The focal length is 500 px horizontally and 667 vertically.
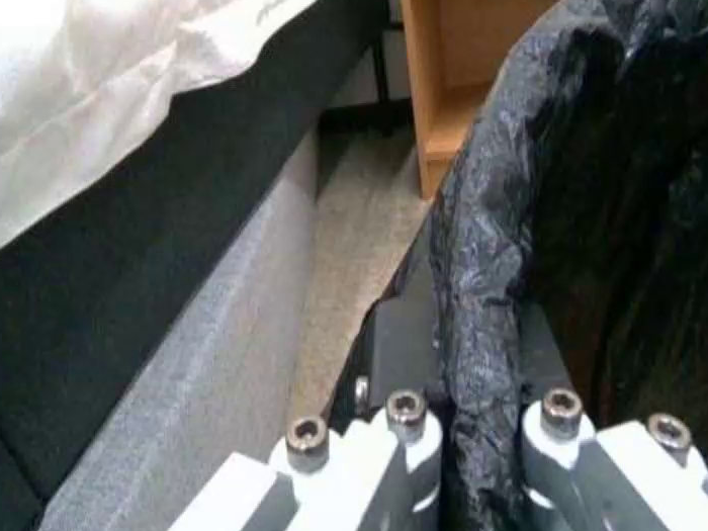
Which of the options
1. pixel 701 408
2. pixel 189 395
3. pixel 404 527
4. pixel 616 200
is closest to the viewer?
pixel 404 527

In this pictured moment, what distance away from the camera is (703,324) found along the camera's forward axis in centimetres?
18.3

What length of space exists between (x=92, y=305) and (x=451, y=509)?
29.0cm

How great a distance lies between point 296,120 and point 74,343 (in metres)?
0.37

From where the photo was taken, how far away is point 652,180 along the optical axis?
0.541 ft

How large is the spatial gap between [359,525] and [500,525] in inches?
1.16

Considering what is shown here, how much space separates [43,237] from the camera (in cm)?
28.1

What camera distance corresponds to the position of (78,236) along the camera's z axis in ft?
0.99

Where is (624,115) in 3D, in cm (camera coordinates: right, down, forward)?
(8.4, -3.5, 14.6)

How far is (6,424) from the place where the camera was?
0.27 metres

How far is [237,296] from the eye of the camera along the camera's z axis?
0.46 metres

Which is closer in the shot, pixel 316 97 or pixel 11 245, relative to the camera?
pixel 11 245

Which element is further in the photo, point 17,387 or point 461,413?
point 17,387

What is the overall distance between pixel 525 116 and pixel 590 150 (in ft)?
0.15

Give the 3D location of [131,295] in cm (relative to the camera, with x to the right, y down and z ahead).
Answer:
(-15.0, 1.6, 35.2)

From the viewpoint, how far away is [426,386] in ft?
0.31

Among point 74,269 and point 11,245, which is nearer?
point 11,245

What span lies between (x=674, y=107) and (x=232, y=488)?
0.16 metres

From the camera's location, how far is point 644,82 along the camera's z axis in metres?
0.14

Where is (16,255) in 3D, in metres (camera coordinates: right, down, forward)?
(-0.170, -0.003, 0.267)

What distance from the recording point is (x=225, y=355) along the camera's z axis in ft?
1.40

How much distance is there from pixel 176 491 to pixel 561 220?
303 millimetres

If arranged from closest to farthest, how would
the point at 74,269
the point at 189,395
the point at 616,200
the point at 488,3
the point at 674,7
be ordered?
1. the point at 674,7
2. the point at 616,200
3. the point at 74,269
4. the point at 189,395
5. the point at 488,3
